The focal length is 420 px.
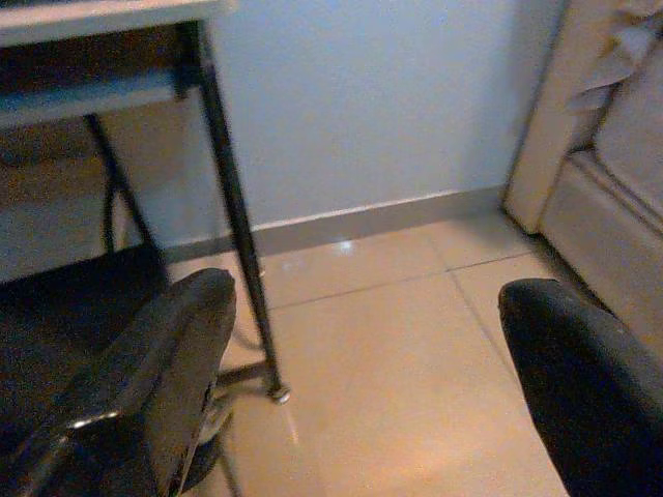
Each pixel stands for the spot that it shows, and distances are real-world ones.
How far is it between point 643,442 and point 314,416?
2.728 feet

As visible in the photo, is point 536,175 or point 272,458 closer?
point 272,458

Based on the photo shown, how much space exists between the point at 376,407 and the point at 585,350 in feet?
2.697

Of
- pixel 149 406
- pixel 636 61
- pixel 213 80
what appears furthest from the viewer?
pixel 636 61

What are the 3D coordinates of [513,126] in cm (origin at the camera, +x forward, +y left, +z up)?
(106.4, -45.3, 31.5)

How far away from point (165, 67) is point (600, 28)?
77.2cm

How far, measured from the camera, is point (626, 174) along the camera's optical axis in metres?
0.816

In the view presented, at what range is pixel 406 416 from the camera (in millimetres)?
822

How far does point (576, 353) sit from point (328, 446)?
810 mm

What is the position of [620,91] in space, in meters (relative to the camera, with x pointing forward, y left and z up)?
(0.807, -0.552, 0.309)

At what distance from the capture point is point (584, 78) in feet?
2.709

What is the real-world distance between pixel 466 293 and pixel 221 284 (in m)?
0.958

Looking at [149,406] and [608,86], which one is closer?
[149,406]

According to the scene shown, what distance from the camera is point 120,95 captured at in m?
0.415

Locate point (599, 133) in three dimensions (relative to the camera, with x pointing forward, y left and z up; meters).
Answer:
(0.860, -0.545, 0.243)

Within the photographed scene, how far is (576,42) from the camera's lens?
0.811 m

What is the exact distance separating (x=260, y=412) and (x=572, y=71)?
92.6cm

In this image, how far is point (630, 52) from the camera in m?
0.764

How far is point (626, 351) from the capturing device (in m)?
0.066

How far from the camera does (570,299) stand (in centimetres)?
8.1

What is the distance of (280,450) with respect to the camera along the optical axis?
792 mm

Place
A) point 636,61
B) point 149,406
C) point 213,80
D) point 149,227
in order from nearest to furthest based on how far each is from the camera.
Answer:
point 149,406
point 213,80
point 636,61
point 149,227

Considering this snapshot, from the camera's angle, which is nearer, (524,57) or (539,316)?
(539,316)
